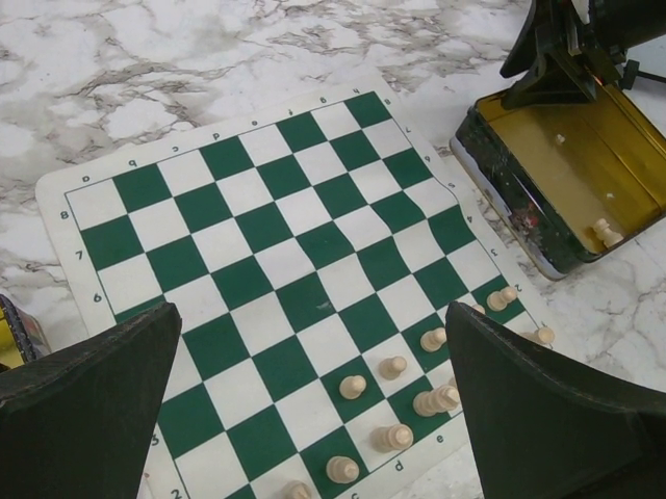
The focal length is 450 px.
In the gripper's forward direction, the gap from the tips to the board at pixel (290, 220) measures 7 in.
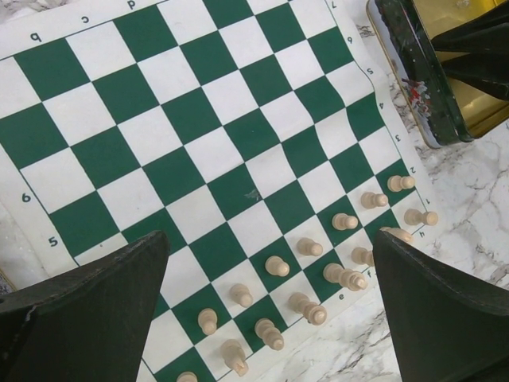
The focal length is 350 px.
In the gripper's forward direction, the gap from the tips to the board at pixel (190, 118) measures 6 in.
